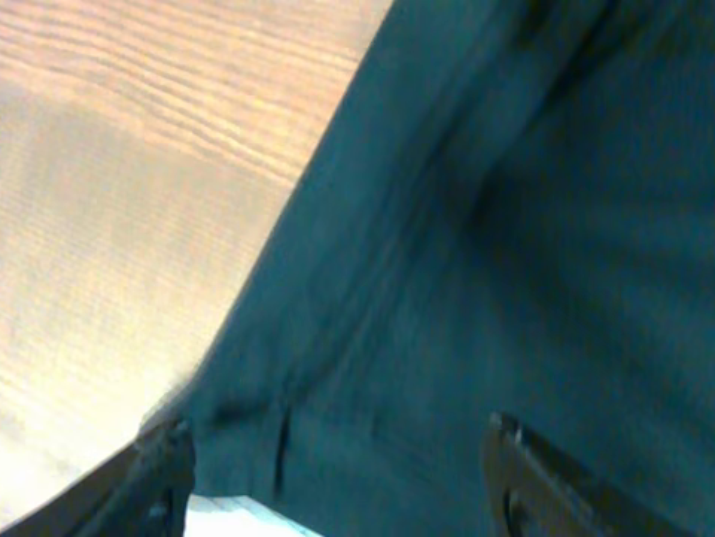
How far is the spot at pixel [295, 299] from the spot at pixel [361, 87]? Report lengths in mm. 119 mm
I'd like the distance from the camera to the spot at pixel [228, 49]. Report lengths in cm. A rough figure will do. 28 cm
